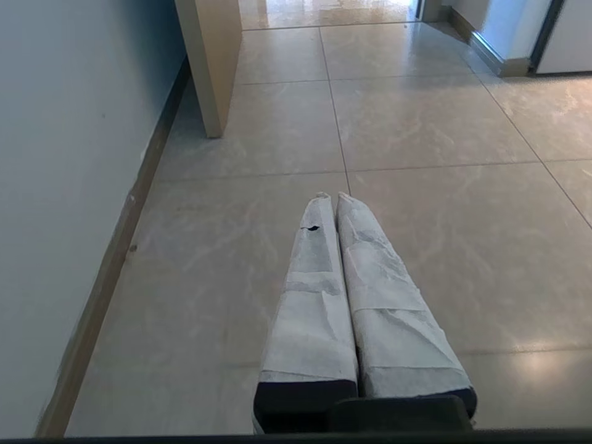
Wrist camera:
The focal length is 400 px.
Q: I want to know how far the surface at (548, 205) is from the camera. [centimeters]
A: 110.1
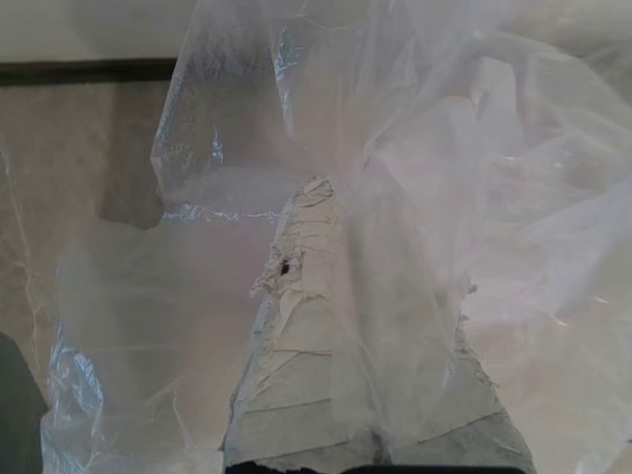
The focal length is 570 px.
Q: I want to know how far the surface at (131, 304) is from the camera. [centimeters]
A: 54.2
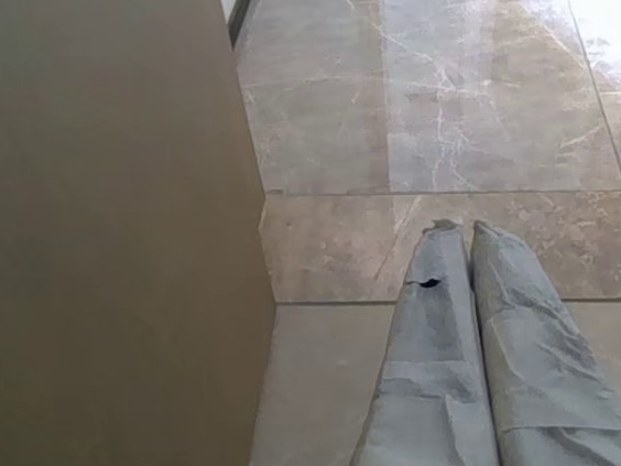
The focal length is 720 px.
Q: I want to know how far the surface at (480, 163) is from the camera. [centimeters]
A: 126.2
